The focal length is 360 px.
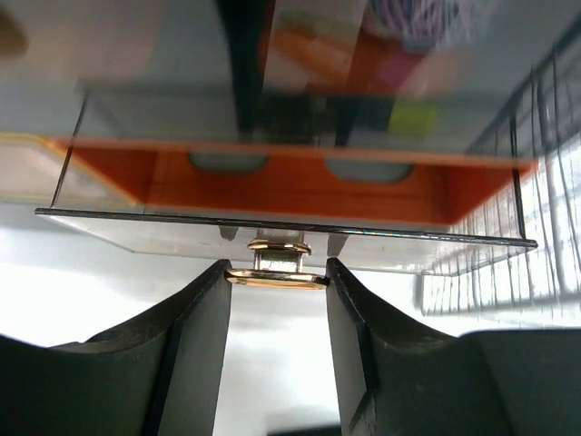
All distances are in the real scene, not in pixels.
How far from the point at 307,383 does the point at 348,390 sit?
152 mm

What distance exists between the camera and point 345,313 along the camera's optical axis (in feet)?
0.322

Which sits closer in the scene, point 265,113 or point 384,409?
point 384,409

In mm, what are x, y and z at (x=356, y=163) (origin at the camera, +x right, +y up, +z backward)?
(33, 29, -185)

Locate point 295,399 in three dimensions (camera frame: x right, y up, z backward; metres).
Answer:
(0.002, -0.117, -0.233)

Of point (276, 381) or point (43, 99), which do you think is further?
point (276, 381)

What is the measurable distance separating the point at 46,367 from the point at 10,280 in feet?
0.975

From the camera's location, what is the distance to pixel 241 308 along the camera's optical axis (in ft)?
0.830

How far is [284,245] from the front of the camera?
13.0 centimetres

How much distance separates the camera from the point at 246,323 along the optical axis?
0.820 ft

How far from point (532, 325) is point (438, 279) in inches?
4.05

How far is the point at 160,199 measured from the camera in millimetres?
188

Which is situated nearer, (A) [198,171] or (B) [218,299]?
(B) [218,299]

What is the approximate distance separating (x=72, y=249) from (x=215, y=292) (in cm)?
21.6

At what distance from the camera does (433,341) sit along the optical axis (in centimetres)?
6.4

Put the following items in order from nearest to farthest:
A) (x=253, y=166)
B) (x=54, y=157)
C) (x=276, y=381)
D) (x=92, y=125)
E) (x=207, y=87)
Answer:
(x=207, y=87)
(x=92, y=125)
(x=54, y=157)
(x=253, y=166)
(x=276, y=381)

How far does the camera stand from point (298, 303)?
0.824 feet

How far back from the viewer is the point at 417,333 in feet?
0.237

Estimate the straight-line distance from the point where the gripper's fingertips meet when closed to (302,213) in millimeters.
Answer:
40

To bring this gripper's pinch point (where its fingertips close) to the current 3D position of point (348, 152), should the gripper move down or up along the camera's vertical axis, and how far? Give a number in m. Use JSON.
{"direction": "up", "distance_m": 0.041}

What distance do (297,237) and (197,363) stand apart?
51 mm

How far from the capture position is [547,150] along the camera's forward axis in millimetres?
101

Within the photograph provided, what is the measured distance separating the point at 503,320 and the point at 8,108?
6.94 inches

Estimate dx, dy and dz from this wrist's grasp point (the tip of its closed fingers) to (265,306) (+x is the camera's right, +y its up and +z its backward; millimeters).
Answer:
(-14, -41, -103)

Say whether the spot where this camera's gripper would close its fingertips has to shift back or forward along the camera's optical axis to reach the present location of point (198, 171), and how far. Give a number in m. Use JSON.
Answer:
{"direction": "forward", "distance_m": 0.041}

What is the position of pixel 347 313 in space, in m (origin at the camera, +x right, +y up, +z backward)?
(0.014, -0.024, -0.094)

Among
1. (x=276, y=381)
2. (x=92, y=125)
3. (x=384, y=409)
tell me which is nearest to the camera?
(x=384, y=409)
